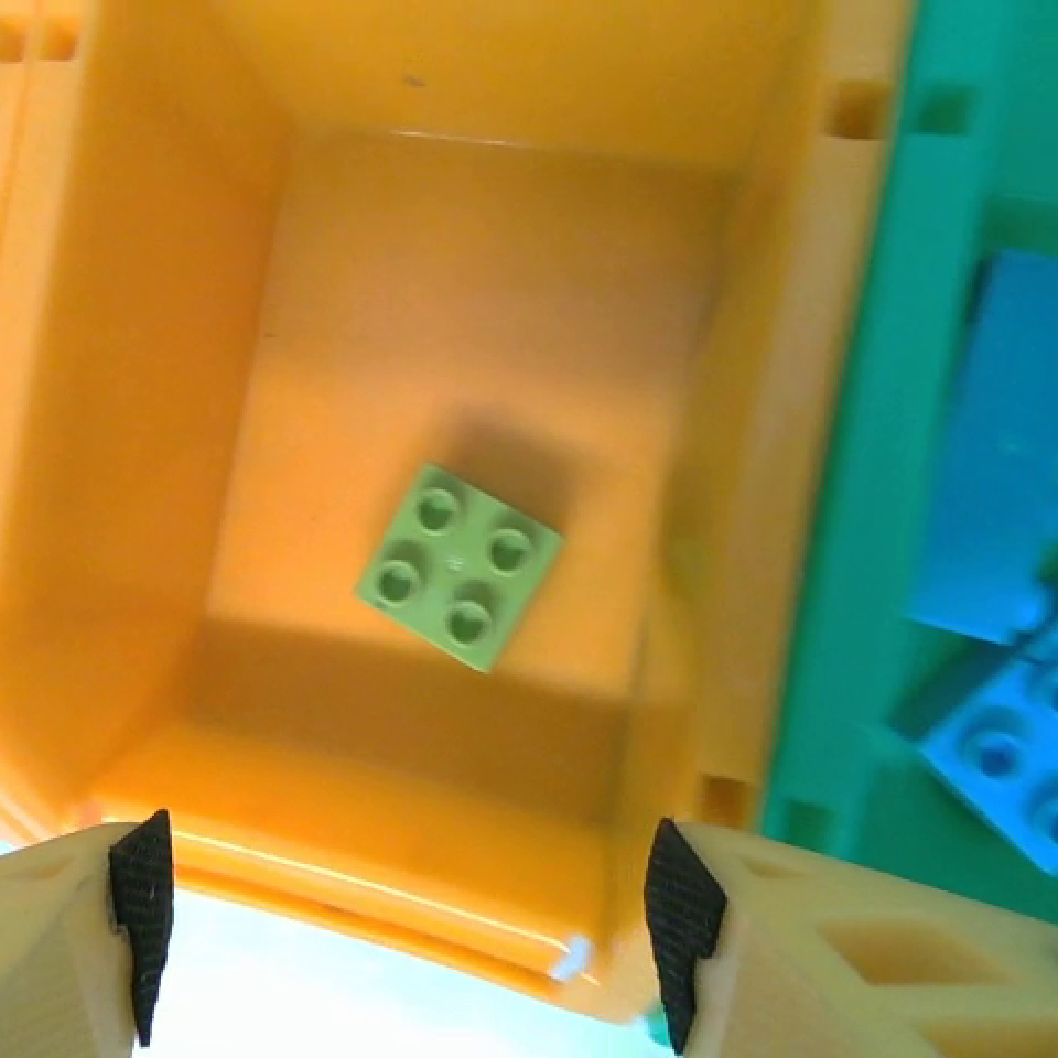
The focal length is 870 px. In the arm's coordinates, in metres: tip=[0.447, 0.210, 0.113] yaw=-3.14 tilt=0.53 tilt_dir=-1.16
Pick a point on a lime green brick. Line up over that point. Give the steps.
Lime green brick: pixel (457, 567)
Spot straight below the gripper: (507, 713)
Offset right in the picture ≈ -0.008 m
Offset up in the picture ≈ 0.032 m
Picture right, in the arm's axes = (cos(yaw), sin(yaw)) = (cos(-3.14), sin(-3.14)) = (-1.000, -0.002)
Picture up, in the arm's axes = (-sin(yaw), cos(yaw)) = (0.002, -1.000)
Move = offset right × picture right + offset up × picture up = -0.008 × (-1.000, -0.002) + 0.032 × (0.002, -1.000) = (0.008, -0.032) m
New position = tip + move = (0.447, 0.210) + (0.008, -0.032) = (0.455, 0.178) m
Distance to move = √(0.008² + (-0.032)²) = 0.033 m
Lined up to begin with (within 0.02 m)? 0.033 ≥ 0.02, so no
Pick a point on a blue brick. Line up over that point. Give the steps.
Blue brick: pixel (1021, 402)
Spot straight below the gripper: (507, 713)
Offset right in the picture ≈ 0.089 m
Offset up in the picture ≈ 0.060 m
Picture right, in the arm's axes = (cos(yaw), sin(yaw)) = (cos(-3.14), sin(-3.14)) = (-1.000, -0.002)
Picture up, in the arm's axes = (-sin(yaw), cos(yaw)) = (0.002, -1.000)
Move = offset right × picture right + offset up × picture up = 0.089 × (-1.000, -0.002) + 0.060 × (0.002, -1.000) = (-0.089, -0.060) m
New position = tip + move = (0.447, 0.210) + (-0.089, -0.060) = (0.358, 0.150) m
Distance to move = √((-0.089)² + (-0.060)²) = 0.107 m
Lined up to begin with (within 0.02 m)? 0.107 ≥ 0.02, so no
